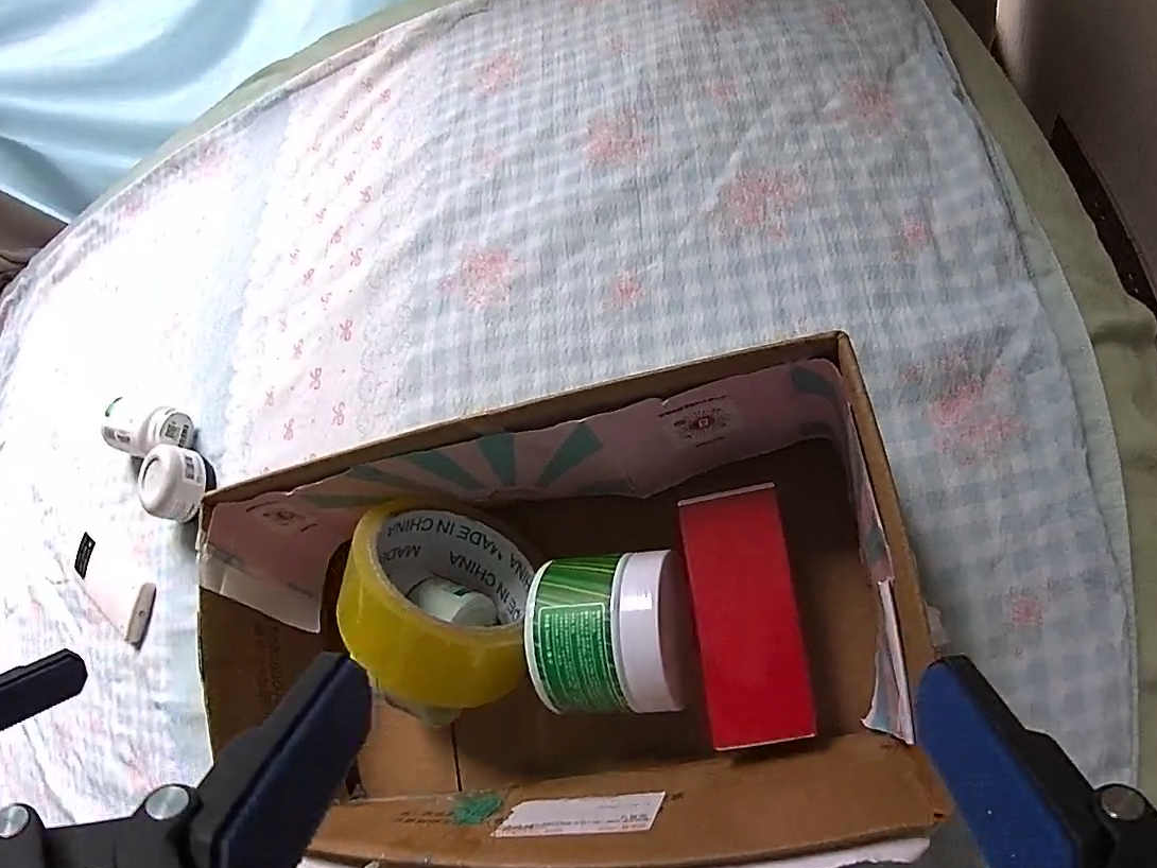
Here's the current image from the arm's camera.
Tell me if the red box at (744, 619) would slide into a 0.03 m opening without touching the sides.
no
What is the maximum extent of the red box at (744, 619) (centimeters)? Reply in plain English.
The longest visible dimension of the red box at (744, 619) is 10.9 cm.
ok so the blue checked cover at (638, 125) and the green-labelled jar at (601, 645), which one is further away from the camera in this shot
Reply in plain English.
Comparing the green-labelled jar at (601, 645) and the blue checked cover at (638, 125), the more distant object is the blue checked cover.
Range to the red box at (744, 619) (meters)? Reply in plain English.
Measured from the camera, the red box at (744, 619) is 0.264 m away.
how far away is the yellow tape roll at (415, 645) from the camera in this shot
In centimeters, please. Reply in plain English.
The yellow tape roll at (415, 645) has a depth from the camera of 24.6 cm.
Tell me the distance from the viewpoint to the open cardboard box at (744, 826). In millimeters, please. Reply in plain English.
In camera coordinates, the open cardboard box at (744, 826) has a depth of 204 mm.
